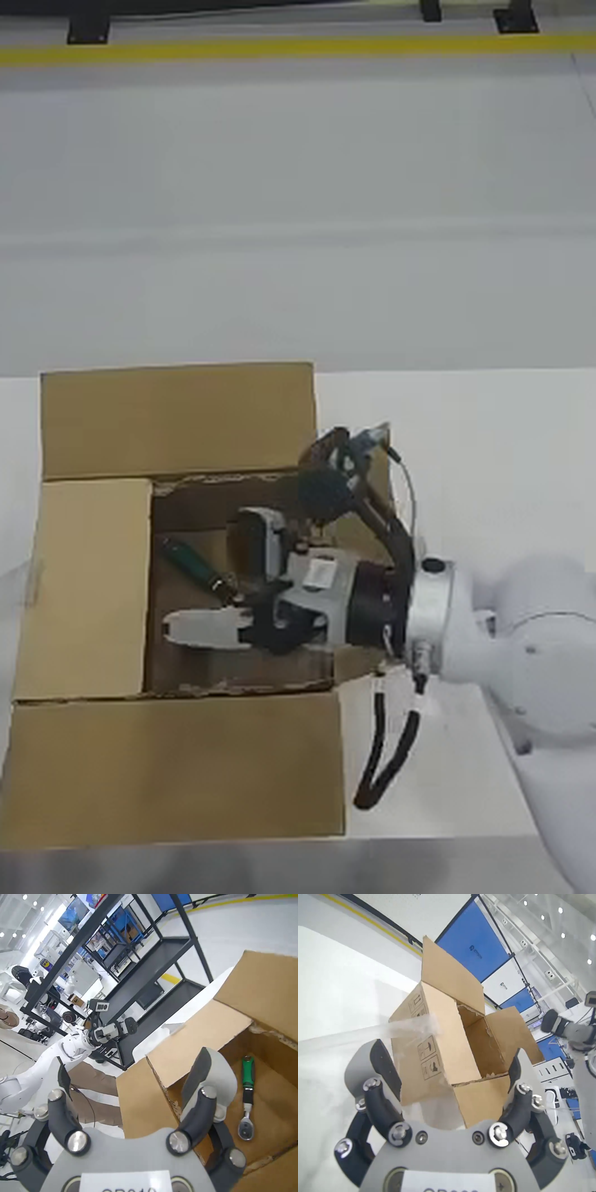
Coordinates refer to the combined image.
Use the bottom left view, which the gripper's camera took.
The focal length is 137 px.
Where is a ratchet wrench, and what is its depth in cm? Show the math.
Location: (247, 1097)
Opposite edges: (246, 1056), (246, 1140)
Size in pixels = 1140 - 1056 = 84 px
Actual size ≈ 19.3 cm
Distance = focal length * actual size / size in pixels = 137 * 19.3 / 84 = 31.5 cm
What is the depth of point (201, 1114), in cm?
6.6
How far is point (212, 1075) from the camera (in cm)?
7.6
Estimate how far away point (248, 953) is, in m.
0.273
